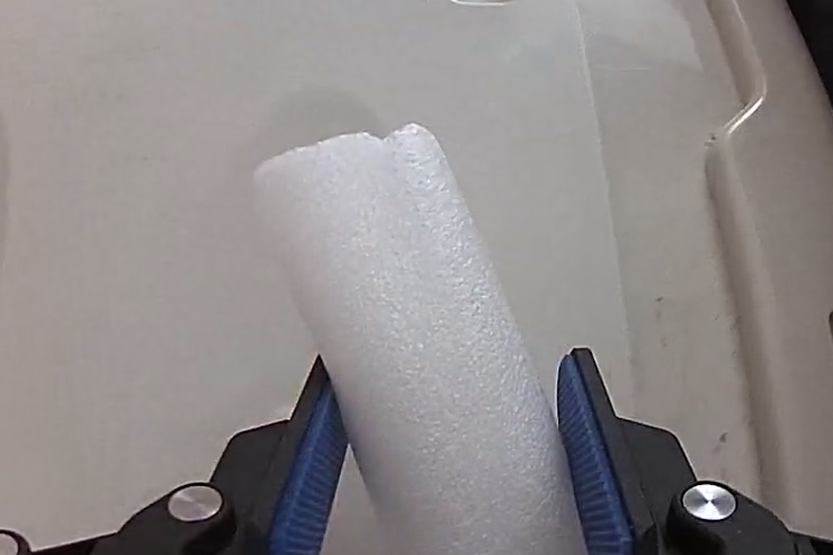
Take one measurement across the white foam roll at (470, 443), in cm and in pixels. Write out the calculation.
Actual span ~ 3.4 cm
Endpoints: (368, 492), (551, 406)
Span in the image = sqrt((551 - 368)**2 + (492 - 406)**2) = 202 px
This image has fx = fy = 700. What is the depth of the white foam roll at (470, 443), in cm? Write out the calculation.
Distance = focal length * actual span / span in the image = 700 * 3.4 / 202 = 11.8 cm
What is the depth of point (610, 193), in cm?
17.9
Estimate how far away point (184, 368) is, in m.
0.149
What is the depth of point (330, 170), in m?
0.120
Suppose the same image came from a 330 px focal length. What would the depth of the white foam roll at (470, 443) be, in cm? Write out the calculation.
Distance = focal length * actual span / span in the image = 330 * 3.4 / 202 = 5.6 cm
